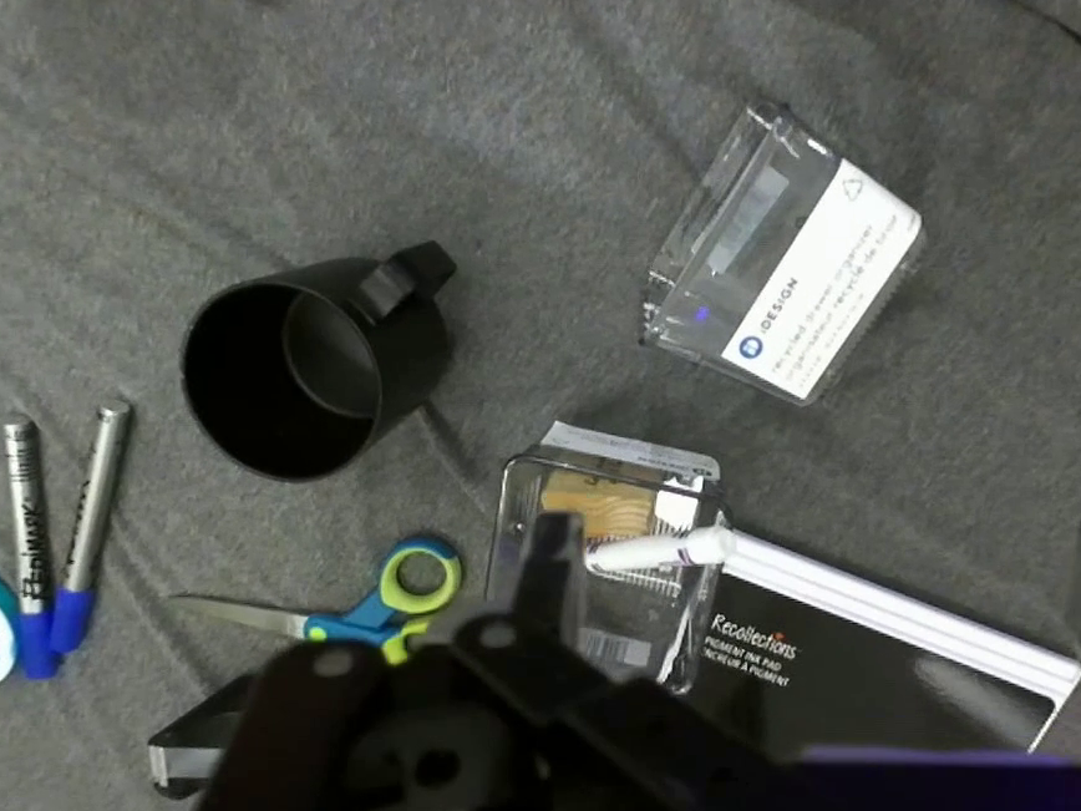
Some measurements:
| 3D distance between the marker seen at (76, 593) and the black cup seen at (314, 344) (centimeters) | 24 |
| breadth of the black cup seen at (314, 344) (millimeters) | 117 |
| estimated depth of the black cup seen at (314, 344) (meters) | 0.45 |
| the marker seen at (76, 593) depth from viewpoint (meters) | 0.54 |
